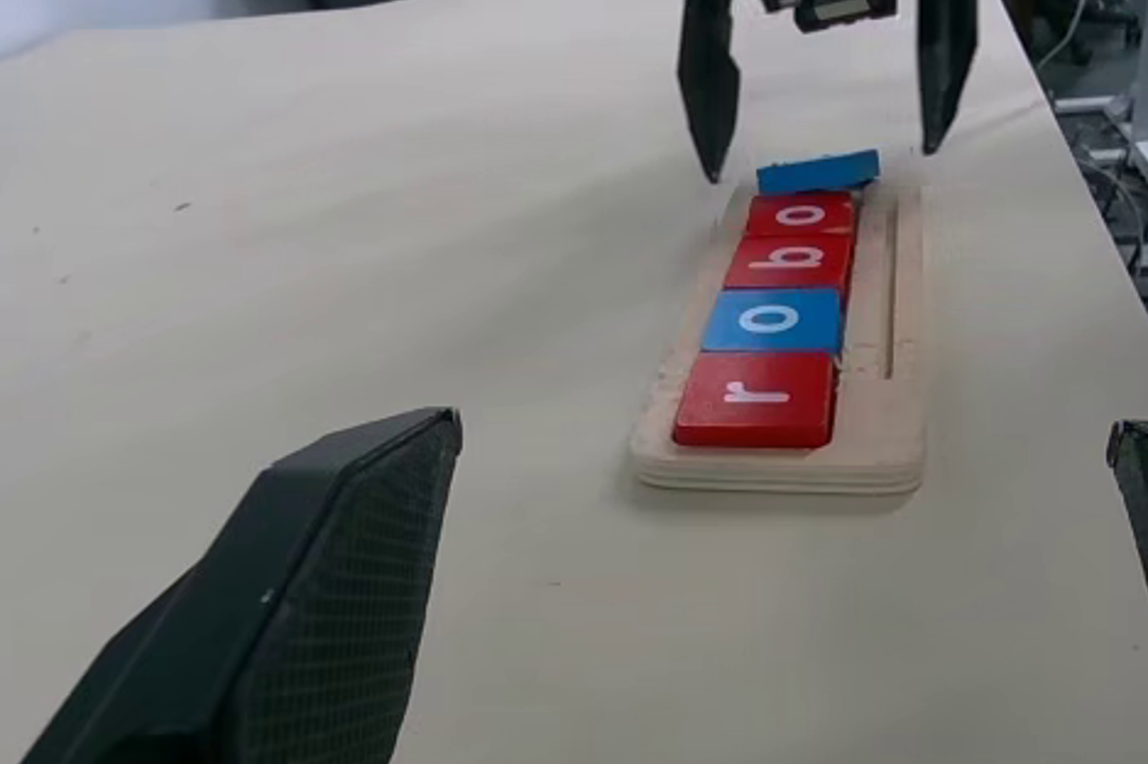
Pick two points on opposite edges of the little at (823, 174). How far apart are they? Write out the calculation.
Actual span ≈ 3.9 cm
Opposite edges: (757, 184), (880, 167)
Apparent span = √((880 - 757)² + (184 - 167)²) = 124 px
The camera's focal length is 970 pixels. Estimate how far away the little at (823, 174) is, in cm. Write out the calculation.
Depth = focal length × actual span / apparent span = 970 × 3.9 / 124 = 30.5 cm
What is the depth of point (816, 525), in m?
0.186
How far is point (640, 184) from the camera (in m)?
0.346
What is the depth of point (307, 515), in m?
0.070
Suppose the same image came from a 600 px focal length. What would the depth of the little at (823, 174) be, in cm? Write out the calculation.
Depth = focal length × actual span / apparent span = 600 × 3.9 / 124 = 18.9 cm
